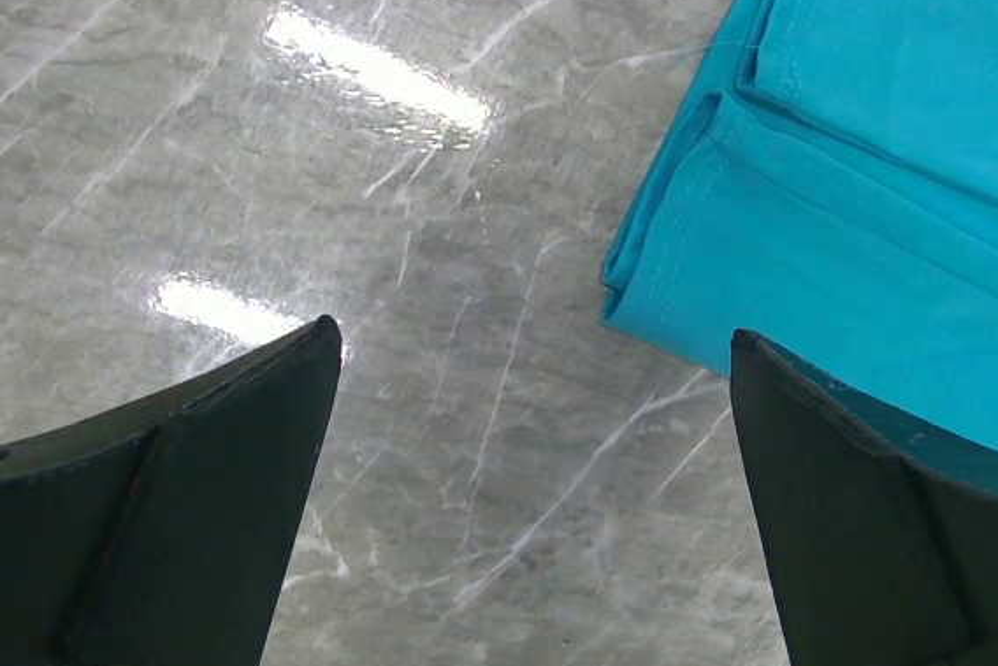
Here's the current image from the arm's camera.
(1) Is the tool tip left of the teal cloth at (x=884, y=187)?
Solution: yes
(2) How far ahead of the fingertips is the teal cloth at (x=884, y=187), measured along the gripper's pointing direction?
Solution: 11.3 centimetres
